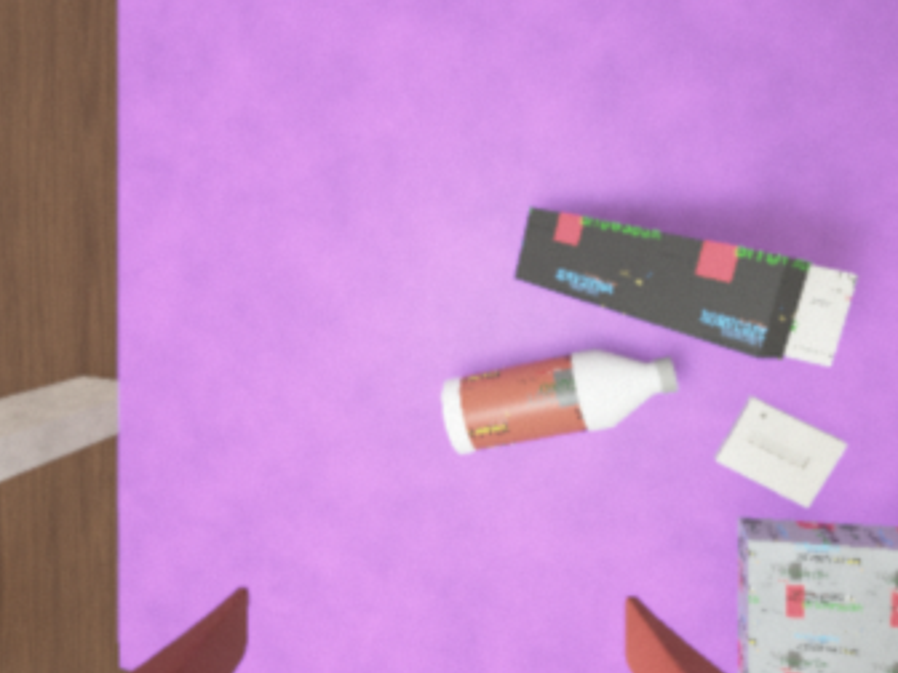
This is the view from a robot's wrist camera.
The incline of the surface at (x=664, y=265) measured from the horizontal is 39 deg.
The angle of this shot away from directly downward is 16 deg.
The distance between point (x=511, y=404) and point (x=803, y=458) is 253 mm.
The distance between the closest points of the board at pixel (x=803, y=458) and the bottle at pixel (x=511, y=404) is 63 mm.
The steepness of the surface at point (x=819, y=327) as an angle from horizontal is 0 deg.
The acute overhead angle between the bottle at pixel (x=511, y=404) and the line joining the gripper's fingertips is 16 deg.
